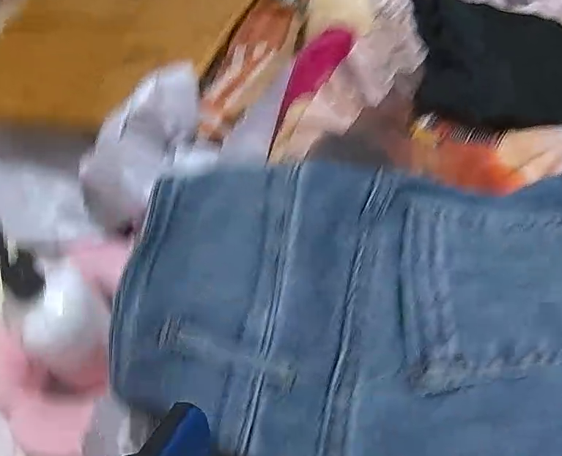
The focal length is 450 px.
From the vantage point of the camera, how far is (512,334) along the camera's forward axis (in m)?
0.172

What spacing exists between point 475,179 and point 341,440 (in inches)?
9.36

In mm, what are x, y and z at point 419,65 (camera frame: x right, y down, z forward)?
(125, -160, 400)

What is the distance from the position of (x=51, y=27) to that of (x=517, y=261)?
559 mm

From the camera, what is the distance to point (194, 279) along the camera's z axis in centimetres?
19.8

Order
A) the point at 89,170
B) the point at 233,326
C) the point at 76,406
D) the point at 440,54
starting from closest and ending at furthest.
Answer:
the point at 233,326
the point at 76,406
the point at 89,170
the point at 440,54

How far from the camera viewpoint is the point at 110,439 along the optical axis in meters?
0.242

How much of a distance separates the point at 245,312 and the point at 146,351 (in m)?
0.046

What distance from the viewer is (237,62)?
0.482 meters

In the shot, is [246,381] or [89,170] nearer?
[246,381]

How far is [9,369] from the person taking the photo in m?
0.304

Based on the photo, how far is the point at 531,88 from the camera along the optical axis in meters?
0.378

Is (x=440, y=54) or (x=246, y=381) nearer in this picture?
(x=246, y=381)

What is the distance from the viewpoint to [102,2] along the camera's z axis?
0.494 m

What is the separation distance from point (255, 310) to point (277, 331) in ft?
0.045

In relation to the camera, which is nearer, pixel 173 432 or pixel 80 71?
pixel 173 432

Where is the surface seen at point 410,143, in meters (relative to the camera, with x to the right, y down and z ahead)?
(0.098, -0.067, 0.335)

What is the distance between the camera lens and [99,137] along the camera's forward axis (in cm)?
33.5

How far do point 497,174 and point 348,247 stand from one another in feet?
0.584

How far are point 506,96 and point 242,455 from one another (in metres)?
0.370

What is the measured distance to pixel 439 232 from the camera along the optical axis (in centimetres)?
22.2

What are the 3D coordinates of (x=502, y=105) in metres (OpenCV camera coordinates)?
(0.191, -0.116, 0.359)

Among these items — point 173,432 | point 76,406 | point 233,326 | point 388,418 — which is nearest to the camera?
point 173,432
